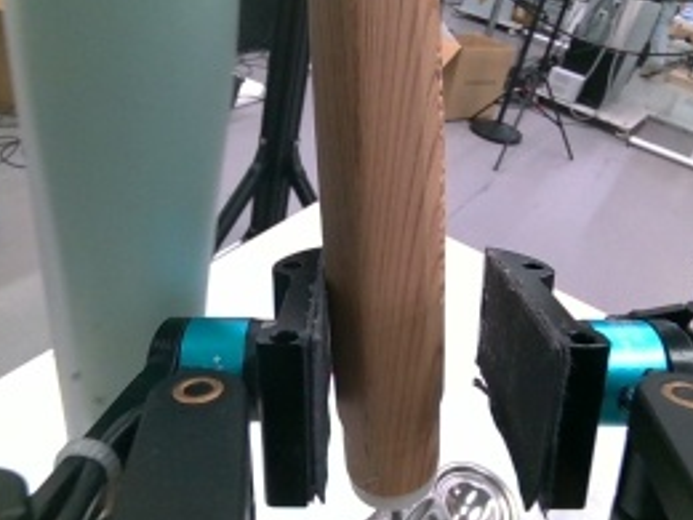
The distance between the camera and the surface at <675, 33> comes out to 3.4 metres.
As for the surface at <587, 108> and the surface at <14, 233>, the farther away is the surface at <587, 108>.
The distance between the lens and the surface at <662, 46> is 3.7 metres.
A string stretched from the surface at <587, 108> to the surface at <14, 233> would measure 3.2 metres.
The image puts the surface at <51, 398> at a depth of 0.5 metres.
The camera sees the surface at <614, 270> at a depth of 2.1 metres.
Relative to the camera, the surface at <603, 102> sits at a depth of 3.6 metres.
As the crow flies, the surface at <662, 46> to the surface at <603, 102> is 0.6 metres.
